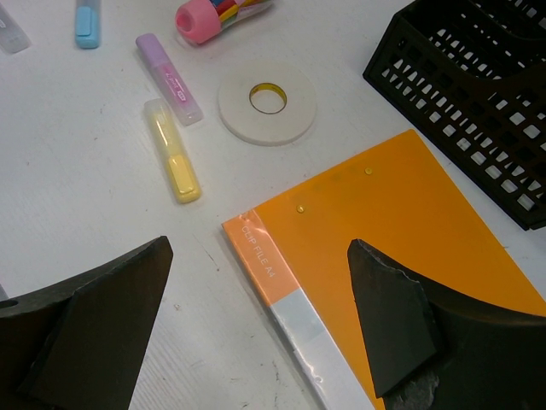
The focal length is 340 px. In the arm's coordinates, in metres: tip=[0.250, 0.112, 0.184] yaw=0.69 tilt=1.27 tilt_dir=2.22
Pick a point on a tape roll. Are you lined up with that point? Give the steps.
Tape roll: pixel (279, 127)
Where the gripper would land if lowered vertically: (241, 295)
Offset right in the image ≈ 0.032 m
Offset up in the image ≈ 0.176 m
Image right, in the arm's axes = (cos(yaw), sin(yaw)) = (cos(0.69), sin(0.69)) = (0.771, 0.637)
Image up, in the arm's axes = (-sin(yaw), cos(yaw)) = (-0.637, 0.771)
Move = offset right * image right + offset up * image up = 0.032 * (0.771, 0.637) + 0.176 * (-0.637, 0.771) = (-0.087, 0.156) m
Goal = tip + move = (0.250, 0.112) + (-0.087, 0.156) = (0.163, 0.268) m
Distance to move = sqrt((-0.087)^2 + 0.156^2) = 0.179 m
Lined up (within 0.02 m)? 0.179 >= 0.02, so no
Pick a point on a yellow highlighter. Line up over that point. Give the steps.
Yellow highlighter: pixel (186, 188)
Where the gripper would land if lowered vertically: (241, 295)
Offset right in the image ≈ -0.057 m
Offset up in the image ≈ 0.095 m
Image right, in the arm's axes = (cos(yaw), sin(yaw)) = (cos(0.69), sin(0.69)) = (0.771, 0.637)
Image up, in the arm's axes = (-sin(yaw), cos(yaw)) = (-0.637, 0.771)
Move = offset right * image right + offset up * image up = -0.057 * (0.771, 0.637) + 0.095 * (-0.637, 0.771) = (-0.104, 0.037) m
Goal = tip + move = (0.250, 0.112) + (-0.104, 0.037) = (0.146, 0.149) m
Distance to move = sqrt((-0.104)^2 + 0.037^2) = 0.110 m
Already lined up (within 0.02 m)? 0.110 >= 0.02, so no
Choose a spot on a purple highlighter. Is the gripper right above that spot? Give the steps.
Purple highlighter: pixel (181, 100)
Where the gripper would land if lowered vertically: (241, 295)
Offset right in the image ≈ -0.073 m
Offset up in the image ≈ 0.196 m
Image right, in the arm's axes = (cos(yaw), sin(yaw)) = (cos(0.69), sin(0.69)) = (0.771, 0.637)
Image up, in the arm's axes = (-sin(yaw), cos(yaw)) = (-0.637, 0.771)
Move = offset right * image right + offset up * image up = -0.073 * (0.771, 0.637) + 0.196 * (-0.637, 0.771) = (-0.181, 0.105) m
Goal = tip + move = (0.250, 0.112) + (-0.181, 0.105) = (0.069, 0.217) m
Distance to move = sqrt((-0.181)^2 + 0.105^2) = 0.209 m
Lined up (within 0.02 m)? 0.209 >= 0.02, so no
